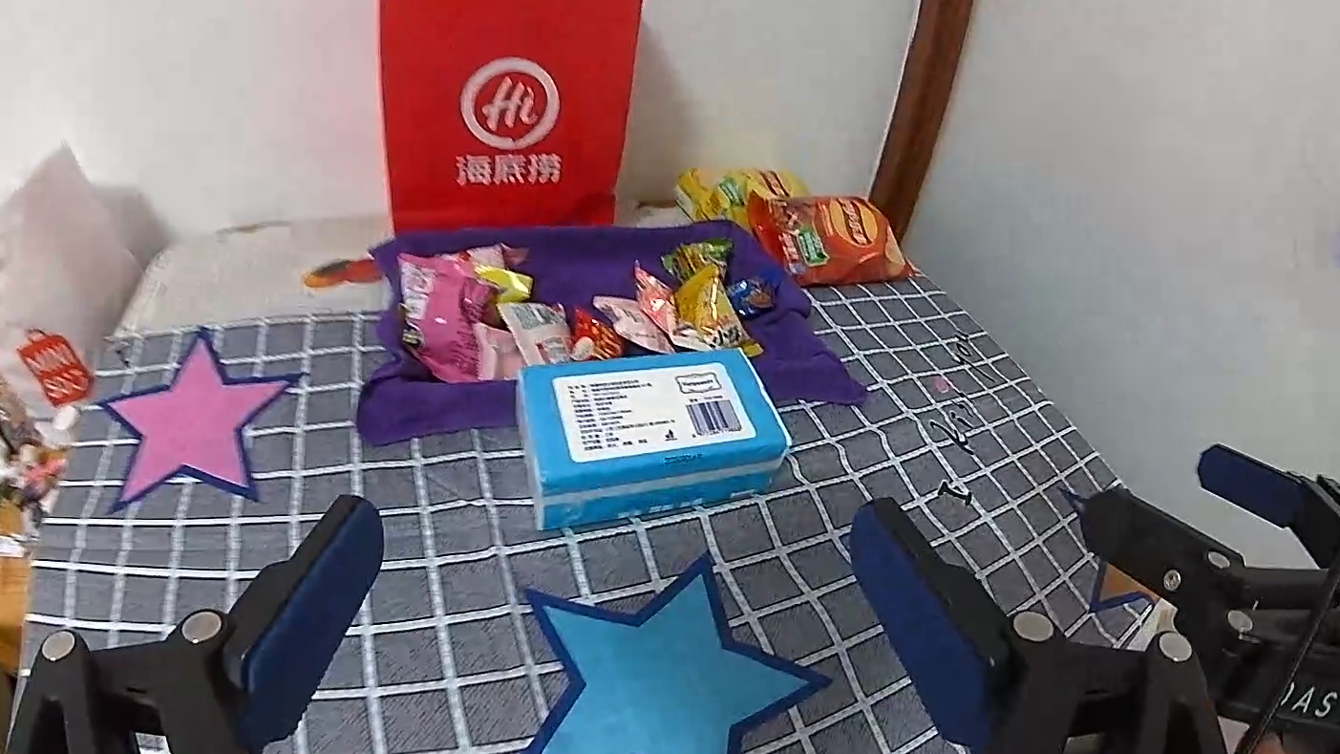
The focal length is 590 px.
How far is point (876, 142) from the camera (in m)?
0.79
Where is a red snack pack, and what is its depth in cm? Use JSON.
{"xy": [825, 240], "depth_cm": 58.4}
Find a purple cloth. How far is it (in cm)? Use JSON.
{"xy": [576, 262], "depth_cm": 55.5}
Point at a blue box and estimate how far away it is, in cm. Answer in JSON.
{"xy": [645, 434], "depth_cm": 33.6}
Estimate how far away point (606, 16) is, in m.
0.45
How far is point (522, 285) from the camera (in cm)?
43.8
